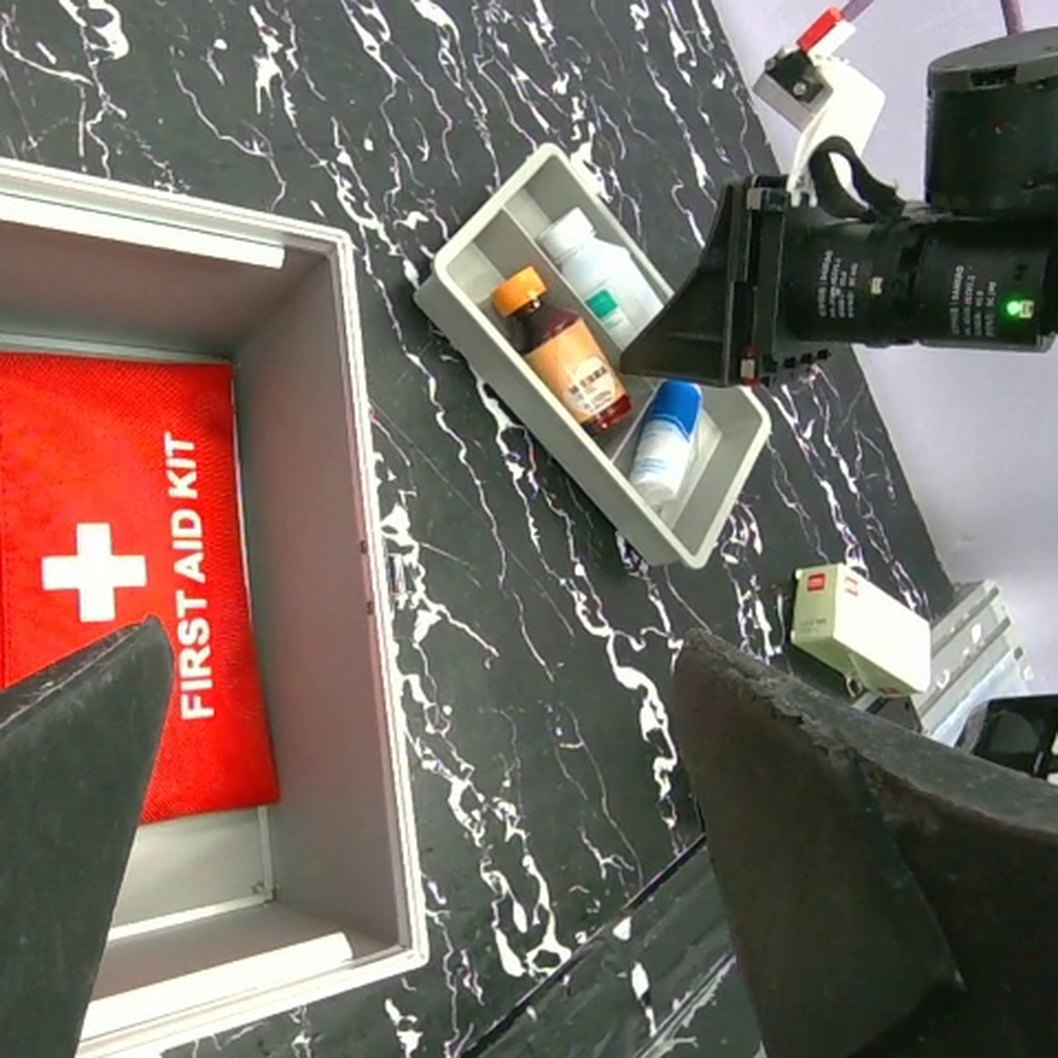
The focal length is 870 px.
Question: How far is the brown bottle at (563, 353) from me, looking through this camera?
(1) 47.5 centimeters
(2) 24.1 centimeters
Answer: 1

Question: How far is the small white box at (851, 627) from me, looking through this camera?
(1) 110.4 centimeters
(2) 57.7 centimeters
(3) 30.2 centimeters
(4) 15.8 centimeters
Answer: 2

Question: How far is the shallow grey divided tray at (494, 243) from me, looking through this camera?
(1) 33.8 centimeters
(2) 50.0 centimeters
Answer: 2

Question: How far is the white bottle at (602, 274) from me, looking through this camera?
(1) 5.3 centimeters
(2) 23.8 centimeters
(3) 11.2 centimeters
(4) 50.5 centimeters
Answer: 4

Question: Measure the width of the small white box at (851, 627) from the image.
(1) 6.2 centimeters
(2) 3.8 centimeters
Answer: 1

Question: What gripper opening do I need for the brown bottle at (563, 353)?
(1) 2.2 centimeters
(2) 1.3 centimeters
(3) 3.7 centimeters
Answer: 3

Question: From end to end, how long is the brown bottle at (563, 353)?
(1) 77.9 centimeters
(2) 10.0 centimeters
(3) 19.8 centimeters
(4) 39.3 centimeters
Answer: 2

